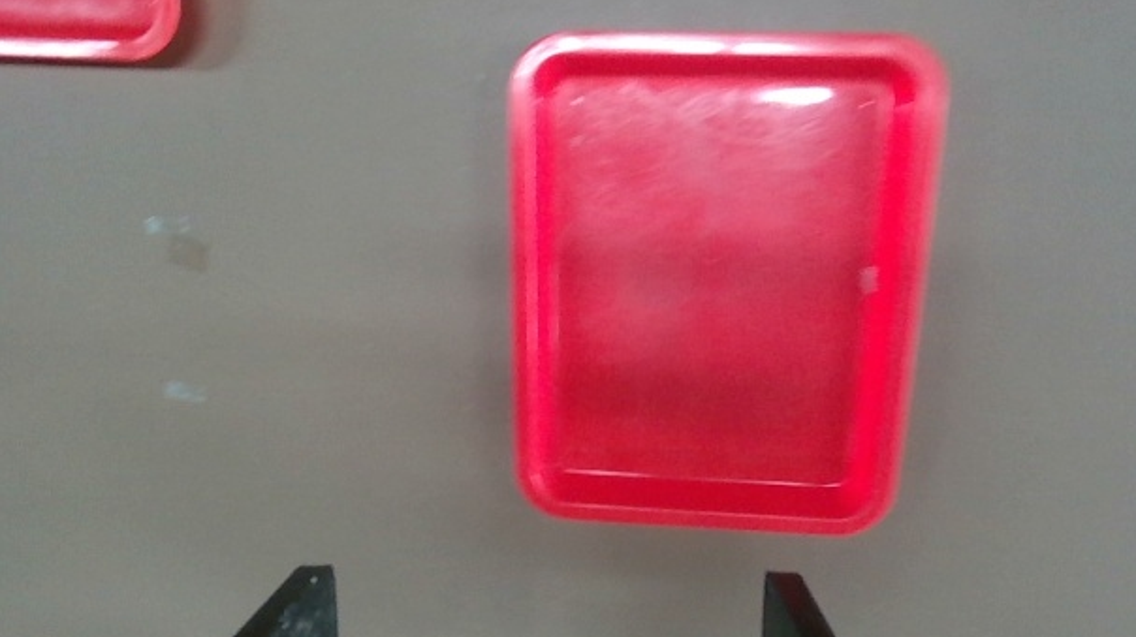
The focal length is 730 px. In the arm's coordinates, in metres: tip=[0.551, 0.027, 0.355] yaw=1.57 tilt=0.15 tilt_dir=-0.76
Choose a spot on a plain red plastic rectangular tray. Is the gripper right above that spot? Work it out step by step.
Plain red plastic rectangular tray: at (723, 192)
Going straight down, the gripper lands at: (638, 291)
Offset right in the picture ≈ 0.058 m
Offset up in the picture ≈ 0.069 m
Picture right, in the arm's axes = (cos(yaw), sin(yaw)) = (cos(1.57), sin(1.57)) = (0.001, 1.000)
Picture up, in the arm's axes = (-sin(yaw), cos(yaw)) = (-1.000, 0.001)
Move = offset right · picture right + offset up · picture up = 0.058 · (0.001, 1.000) + 0.069 · (-1.000, 0.001) = (-0.069, 0.058) m
Goal = tip + move = (0.551, 0.027) + (-0.069, 0.058) = (0.482, 0.085) m
Length of the move = √((-0.069)² + 0.058²) = 0.090 m
Lined up (within 0.02 m)? 0.090 ≥ 0.02, so no
